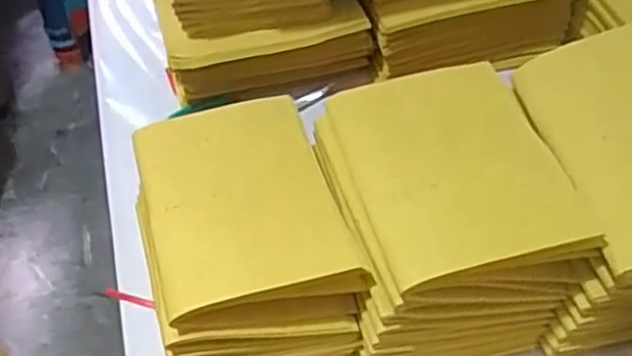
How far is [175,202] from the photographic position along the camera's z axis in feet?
1.410

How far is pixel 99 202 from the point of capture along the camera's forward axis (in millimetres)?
1625

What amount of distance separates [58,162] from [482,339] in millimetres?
1612

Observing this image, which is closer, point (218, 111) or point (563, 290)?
point (563, 290)

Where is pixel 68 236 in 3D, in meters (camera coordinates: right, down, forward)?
(-0.568, 0.135, 1.578)

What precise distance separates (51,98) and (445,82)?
1652 mm

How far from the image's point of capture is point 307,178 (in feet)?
1.402

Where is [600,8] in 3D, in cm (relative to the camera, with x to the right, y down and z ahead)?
(23.6, -14.1, 59.3)

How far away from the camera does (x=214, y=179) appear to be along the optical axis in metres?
0.440

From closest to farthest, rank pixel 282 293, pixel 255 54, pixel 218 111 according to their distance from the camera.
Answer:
pixel 282 293 < pixel 218 111 < pixel 255 54

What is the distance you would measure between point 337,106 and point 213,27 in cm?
14.7

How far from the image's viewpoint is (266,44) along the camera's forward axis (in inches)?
21.90

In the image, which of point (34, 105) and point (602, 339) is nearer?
point (602, 339)

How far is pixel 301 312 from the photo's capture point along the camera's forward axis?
400 millimetres

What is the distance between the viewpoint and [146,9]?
28.47 inches

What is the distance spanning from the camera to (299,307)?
15.64 inches

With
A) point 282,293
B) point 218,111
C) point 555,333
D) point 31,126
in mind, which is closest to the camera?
point 282,293

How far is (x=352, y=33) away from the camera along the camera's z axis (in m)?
0.566

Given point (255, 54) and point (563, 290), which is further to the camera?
point (255, 54)

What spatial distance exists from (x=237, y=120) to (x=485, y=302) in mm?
200

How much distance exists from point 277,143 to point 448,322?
154 millimetres

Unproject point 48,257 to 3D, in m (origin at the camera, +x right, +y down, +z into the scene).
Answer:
(-0.611, 0.181, 1.568)

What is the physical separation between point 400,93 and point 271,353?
0.189m
